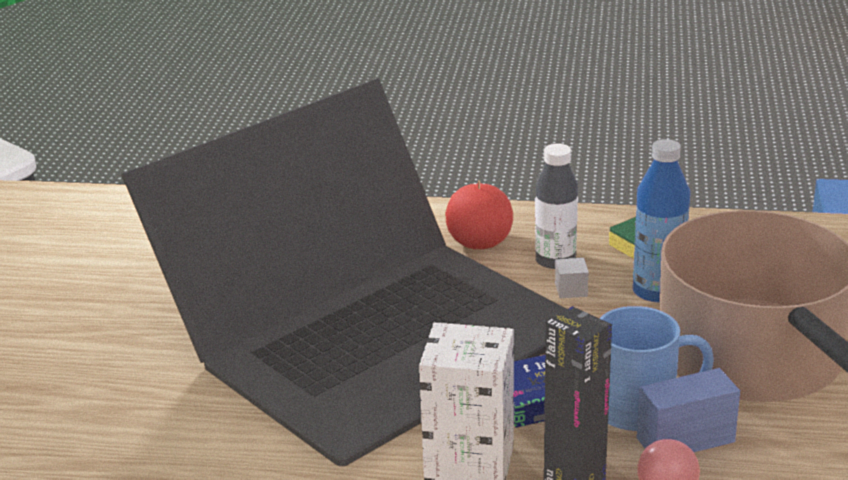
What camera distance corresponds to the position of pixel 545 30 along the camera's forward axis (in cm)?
417.3

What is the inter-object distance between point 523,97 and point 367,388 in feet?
7.861

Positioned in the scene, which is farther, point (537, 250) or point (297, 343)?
point (537, 250)

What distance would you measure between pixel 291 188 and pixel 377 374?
25.6cm

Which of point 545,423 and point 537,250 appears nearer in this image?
point 545,423

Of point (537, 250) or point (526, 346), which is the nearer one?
point (526, 346)

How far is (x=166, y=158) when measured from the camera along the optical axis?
4.940 ft

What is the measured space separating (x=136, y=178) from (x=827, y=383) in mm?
754

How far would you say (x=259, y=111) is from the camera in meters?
3.727

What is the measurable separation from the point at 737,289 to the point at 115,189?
83.4cm

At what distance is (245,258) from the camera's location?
153.9 cm

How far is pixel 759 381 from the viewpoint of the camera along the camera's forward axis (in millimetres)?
1405

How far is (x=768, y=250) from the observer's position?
60.84 inches

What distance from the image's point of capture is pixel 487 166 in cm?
340.1

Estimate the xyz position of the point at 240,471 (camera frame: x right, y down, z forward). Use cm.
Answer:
(-17.7, 22.4, 134.8)

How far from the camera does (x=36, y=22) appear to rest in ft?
14.337

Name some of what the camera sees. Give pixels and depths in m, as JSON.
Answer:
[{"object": "block", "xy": [571, 278], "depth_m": 1.589}]

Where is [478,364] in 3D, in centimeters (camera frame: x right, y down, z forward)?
(4.9, 11.2, 125.0)
